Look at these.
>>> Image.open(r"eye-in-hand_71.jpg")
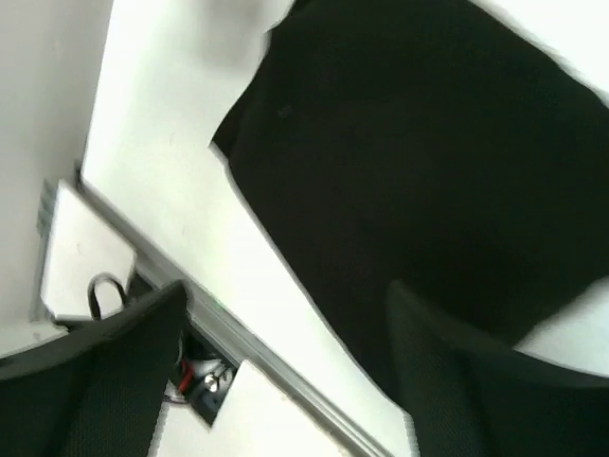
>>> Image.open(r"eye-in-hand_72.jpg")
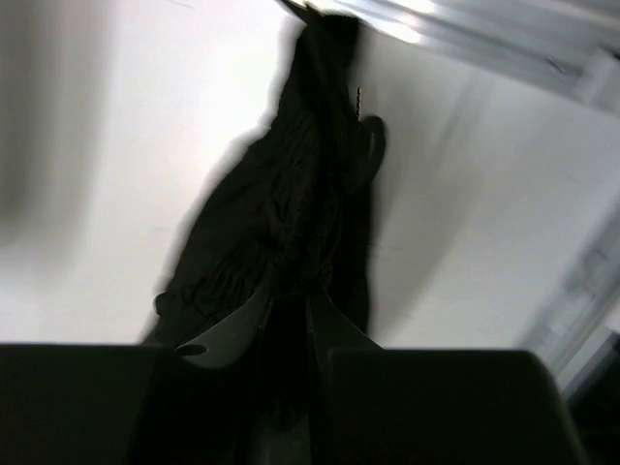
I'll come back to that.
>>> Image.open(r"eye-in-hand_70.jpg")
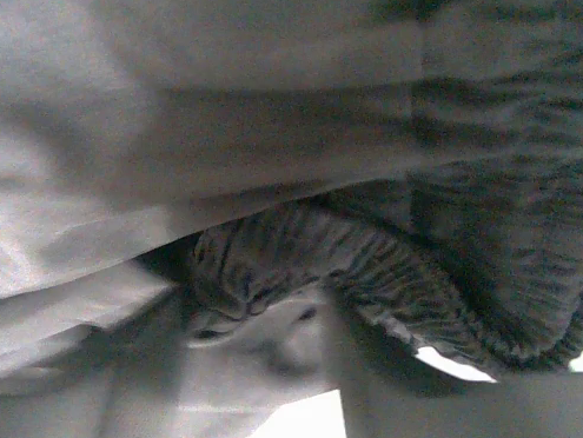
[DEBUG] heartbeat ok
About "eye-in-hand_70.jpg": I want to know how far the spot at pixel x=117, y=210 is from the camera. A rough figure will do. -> Roughly 5 inches.
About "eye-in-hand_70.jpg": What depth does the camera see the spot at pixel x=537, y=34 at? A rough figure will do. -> Roughly 4 inches.
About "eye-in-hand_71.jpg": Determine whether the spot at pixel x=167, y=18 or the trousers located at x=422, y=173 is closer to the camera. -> The trousers located at x=422, y=173.
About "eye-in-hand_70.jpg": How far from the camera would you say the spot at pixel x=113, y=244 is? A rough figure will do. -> Roughly 5 inches.
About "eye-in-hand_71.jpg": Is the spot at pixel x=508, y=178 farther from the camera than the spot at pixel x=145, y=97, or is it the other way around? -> The spot at pixel x=145, y=97.
